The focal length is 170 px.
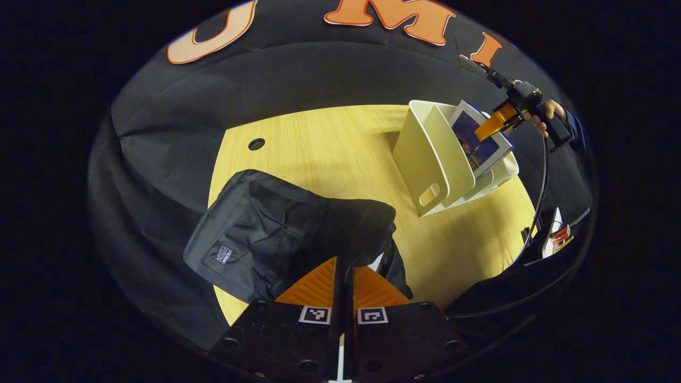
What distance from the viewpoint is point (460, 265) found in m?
0.322

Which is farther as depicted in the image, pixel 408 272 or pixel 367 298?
pixel 408 272

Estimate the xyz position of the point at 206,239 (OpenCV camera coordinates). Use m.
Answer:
(-0.266, 0.097, 0.256)

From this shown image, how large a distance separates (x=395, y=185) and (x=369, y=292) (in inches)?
13.98

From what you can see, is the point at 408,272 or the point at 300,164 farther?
the point at 300,164

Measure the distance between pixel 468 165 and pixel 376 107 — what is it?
0.418 m

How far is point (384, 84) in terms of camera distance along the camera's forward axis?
43.7 cm

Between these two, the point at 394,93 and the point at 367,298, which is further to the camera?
the point at 394,93

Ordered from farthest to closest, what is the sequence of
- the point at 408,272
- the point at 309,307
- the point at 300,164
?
the point at 300,164, the point at 408,272, the point at 309,307

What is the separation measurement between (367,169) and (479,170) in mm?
282

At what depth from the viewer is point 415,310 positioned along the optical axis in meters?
0.060

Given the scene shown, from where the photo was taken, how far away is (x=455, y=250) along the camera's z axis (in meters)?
0.340

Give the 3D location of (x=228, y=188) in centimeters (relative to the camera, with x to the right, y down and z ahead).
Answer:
(-23.6, -2.1, 30.9)

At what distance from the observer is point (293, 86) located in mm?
392

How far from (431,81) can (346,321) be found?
72.2 cm

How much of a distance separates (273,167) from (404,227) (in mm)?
365

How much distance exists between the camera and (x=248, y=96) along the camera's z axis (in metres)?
0.370

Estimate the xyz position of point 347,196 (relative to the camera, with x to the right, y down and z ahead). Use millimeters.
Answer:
(18, -2, 390)

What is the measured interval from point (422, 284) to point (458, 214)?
23.2 centimetres

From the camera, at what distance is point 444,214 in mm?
382

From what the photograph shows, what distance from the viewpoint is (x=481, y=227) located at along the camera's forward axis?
1.197 ft

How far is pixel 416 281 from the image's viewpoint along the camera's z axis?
12.19 inches

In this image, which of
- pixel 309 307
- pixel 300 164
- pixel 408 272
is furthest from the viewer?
pixel 300 164
